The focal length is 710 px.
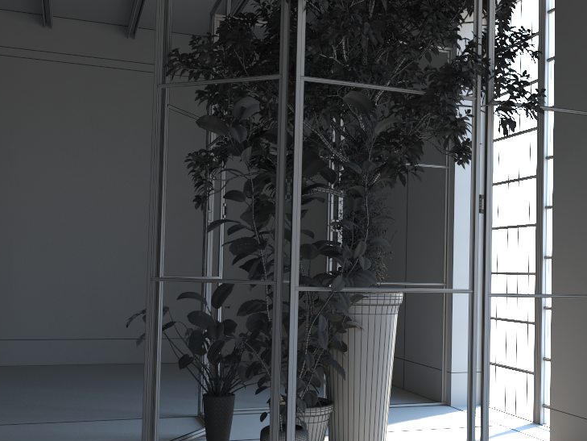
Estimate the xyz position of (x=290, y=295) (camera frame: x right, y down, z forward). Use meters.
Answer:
(-0.02, 0.39, 3.73)

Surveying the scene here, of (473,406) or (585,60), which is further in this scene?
(585,60)

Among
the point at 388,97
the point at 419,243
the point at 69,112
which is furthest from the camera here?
the point at 69,112

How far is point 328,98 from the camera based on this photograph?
4367 mm

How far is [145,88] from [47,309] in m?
3.06

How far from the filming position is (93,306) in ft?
29.7

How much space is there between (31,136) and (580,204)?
6.74 meters

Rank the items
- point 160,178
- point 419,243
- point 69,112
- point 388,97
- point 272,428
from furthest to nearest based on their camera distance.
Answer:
point 69,112
point 419,243
point 388,97
point 160,178
point 272,428

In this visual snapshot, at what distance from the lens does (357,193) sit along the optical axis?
148 inches

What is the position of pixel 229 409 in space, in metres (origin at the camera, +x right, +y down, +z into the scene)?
(-0.43, 1.26, 4.77)

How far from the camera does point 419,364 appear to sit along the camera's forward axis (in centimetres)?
718

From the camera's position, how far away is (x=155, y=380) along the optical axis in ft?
14.7

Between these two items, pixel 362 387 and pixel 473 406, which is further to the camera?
pixel 362 387

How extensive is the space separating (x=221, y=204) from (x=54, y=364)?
4.74m

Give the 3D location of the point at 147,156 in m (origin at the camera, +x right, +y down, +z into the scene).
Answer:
(-1.88, -0.83, 9.37)

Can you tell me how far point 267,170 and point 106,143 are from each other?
5.13 metres

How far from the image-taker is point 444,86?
13.0 feet

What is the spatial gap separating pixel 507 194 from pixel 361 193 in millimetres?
3185

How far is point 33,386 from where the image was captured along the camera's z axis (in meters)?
7.27

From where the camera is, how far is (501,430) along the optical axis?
18.2 feet

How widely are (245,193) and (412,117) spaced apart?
1.26 m

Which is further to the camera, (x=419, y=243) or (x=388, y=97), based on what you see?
(x=419, y=243)

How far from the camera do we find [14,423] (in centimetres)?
555
